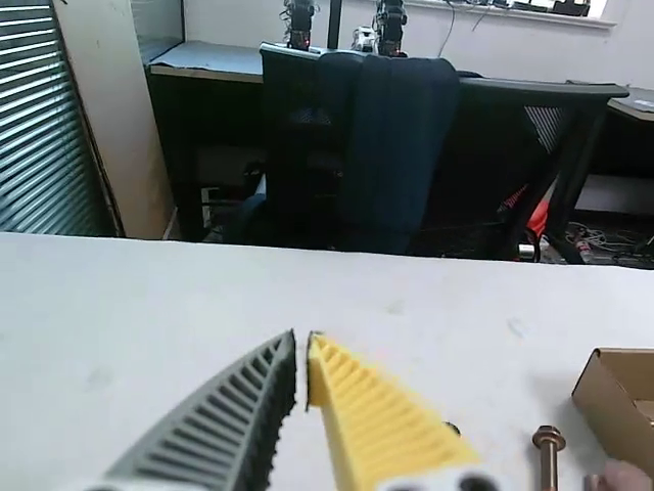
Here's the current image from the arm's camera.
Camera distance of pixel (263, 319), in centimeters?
Approx. 40.5 centimeters.

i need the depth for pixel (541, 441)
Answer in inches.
Approx. 12.0 inches.

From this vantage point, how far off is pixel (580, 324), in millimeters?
Approx. 431 millimeters.

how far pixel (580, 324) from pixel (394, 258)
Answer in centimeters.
Approx. 18.9 centimeters.

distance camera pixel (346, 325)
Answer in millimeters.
Approx. 406 millimeters.

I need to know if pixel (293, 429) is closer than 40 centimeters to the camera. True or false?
True.

